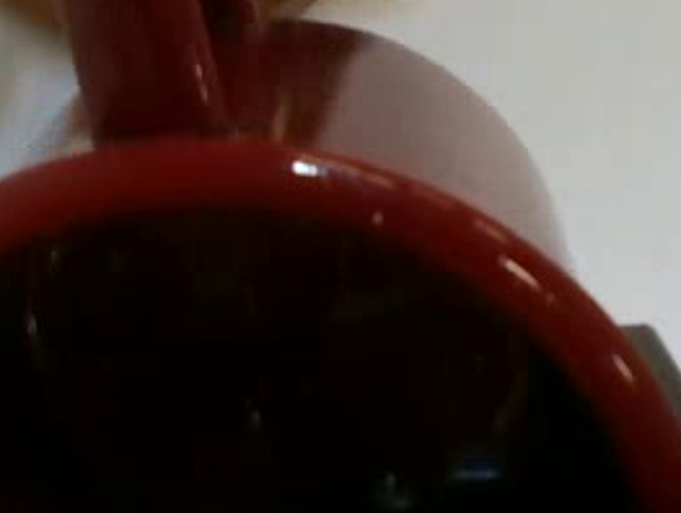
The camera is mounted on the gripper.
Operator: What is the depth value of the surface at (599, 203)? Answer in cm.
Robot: 45.0
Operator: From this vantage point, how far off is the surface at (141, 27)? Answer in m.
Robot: 0.137
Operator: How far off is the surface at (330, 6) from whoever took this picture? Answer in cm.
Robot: 47.3
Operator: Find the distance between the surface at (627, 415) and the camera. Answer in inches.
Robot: 5.4
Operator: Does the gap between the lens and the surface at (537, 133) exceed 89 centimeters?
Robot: no
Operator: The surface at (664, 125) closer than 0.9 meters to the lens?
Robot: yes
